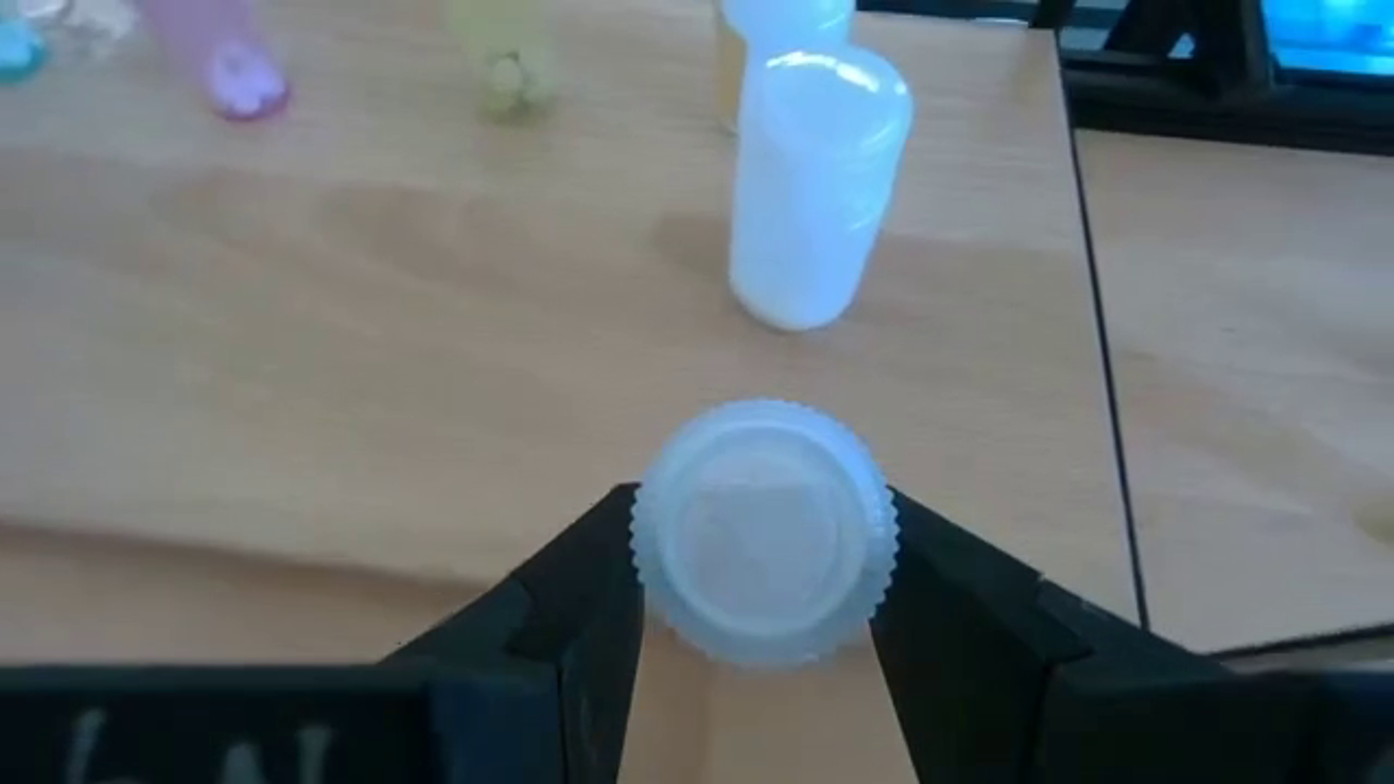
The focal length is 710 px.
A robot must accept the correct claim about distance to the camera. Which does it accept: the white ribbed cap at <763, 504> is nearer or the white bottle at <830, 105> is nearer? the white ribbed cap is nearer
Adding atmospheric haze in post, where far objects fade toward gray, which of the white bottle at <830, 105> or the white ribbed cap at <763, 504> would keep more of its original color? the white ribbed cap
